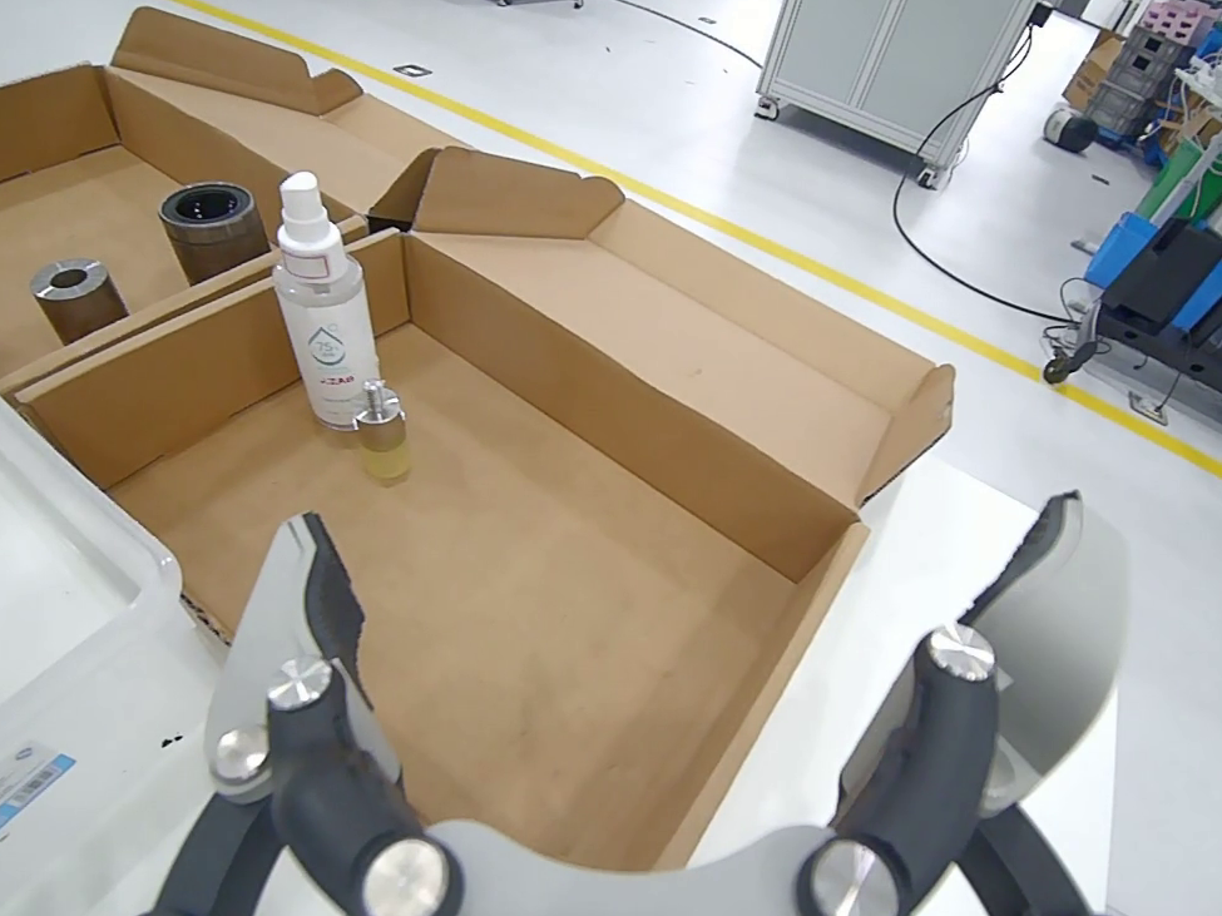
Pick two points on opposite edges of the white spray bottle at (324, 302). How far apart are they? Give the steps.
Real size ≈ 4.1 cm
Opposite edges: (283, 314), (364, 291)
Apparent size = sqrt((364 - 283)^2 + (314 - 291)^2) = 84 px
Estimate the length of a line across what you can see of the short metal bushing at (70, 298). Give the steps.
Real size ≈ 3.9 cm
Opposite edges: (44, 312), (111, 278)
Apparent size = sqrt((111 - 44)^2 + (312 - 278)^2) = 75 px
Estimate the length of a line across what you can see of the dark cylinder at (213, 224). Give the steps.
Real size ≈ 5.2 cm
Opposite edges: (171, 244), (256, 206)
Apparent size = sqrt((256 - 171)^2 + (244 - 206)^2) = 93 px
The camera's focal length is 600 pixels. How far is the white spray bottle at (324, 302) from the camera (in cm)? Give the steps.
Distance = focal length * real size / apparent size = 600 * 4.1 / 84 = 29.3 cm
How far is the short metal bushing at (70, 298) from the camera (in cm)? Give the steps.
Distance = focal length * real size / apparent size = 600 * 3.9 / 75 = 31.2 cm
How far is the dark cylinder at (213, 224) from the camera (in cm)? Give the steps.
Distance = focal length * real size / apparent size = 600 * 5.2 / 93 = 33.5 cm
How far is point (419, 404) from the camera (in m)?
0.375
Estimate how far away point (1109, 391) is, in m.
1.776
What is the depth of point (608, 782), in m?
0.260
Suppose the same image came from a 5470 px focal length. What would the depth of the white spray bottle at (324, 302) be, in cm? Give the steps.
Distance = focal length * real size / apparent size = 5470 * 4.1 / 84 = 267.0 cm
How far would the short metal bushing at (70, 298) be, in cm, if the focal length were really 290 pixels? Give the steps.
Distance = focal length * real size / apparent size = 290 * 3.9 / 75 = 15.1 cm
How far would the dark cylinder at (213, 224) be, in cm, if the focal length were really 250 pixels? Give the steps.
Distance = focal length * real size / apparent size = 250 * 5.2 / 93 = 14.0 cm
